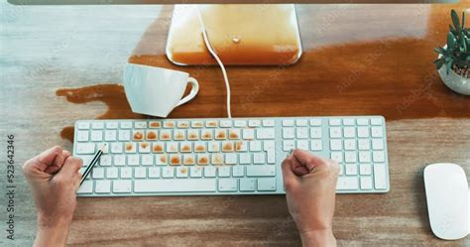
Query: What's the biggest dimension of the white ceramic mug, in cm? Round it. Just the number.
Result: 10
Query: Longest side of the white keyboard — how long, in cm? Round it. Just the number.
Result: 43
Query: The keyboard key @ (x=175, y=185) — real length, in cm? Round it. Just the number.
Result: 11
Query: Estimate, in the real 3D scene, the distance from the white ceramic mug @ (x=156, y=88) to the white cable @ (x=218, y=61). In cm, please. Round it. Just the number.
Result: 11
